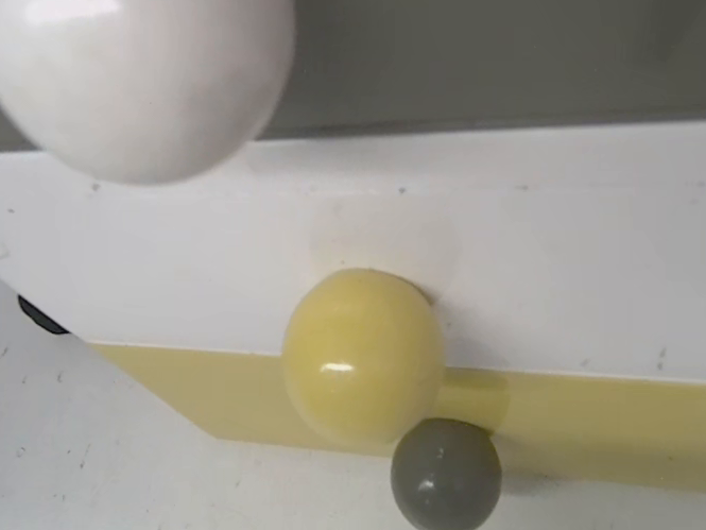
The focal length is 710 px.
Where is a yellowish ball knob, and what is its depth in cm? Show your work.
Pixel: (360, 355)
Edge pixels: (342, 444), (384, 273)
Size in the image = √((384 − 342)² + (444 − 273)²) = 176 px
True size ≈ 2.9 cm
Depth = focal length × true size ÷ size in the image = 710 × 2.9 ÷ 176 = 11.7 cm
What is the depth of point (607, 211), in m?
0.10
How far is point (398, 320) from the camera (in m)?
0.12
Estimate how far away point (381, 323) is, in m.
0.12
